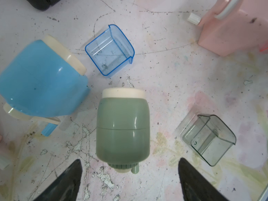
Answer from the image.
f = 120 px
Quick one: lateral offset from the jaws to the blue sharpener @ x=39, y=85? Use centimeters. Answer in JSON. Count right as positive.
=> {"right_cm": -8.0}
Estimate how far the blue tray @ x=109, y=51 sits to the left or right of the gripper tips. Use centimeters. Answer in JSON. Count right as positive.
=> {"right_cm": -3.4}
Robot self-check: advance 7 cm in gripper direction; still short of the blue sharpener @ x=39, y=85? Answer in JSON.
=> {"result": false}
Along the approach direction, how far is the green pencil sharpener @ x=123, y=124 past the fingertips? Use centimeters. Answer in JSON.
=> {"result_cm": 1.9}
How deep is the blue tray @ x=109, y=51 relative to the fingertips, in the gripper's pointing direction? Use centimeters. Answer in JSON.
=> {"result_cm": 14.4}
